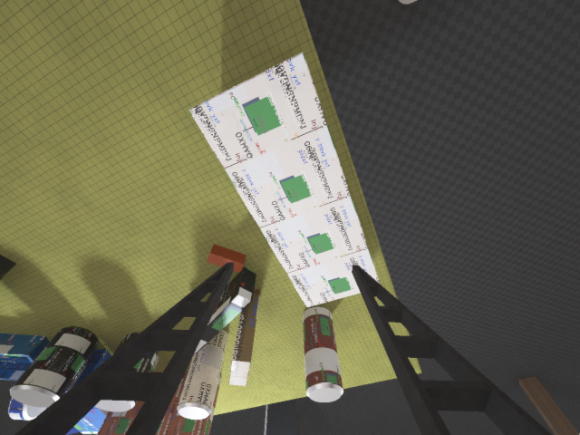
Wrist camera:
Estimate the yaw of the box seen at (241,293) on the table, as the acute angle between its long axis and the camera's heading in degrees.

38°

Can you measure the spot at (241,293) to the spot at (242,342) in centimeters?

6.6 centimeters

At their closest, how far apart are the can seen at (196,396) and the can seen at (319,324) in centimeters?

15.4 centimeters

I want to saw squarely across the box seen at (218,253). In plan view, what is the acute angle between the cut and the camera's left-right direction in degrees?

65°

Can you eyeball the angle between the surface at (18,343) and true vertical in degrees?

0°

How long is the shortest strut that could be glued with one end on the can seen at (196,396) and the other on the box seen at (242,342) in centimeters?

6.2 centimeters

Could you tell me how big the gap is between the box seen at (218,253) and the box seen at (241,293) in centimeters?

0.8 centimeters

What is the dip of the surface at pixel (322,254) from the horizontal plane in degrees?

0°

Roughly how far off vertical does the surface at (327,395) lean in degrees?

90°

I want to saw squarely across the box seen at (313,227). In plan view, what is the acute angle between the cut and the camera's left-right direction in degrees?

23°

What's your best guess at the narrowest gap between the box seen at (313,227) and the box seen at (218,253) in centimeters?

8.3 centimeters

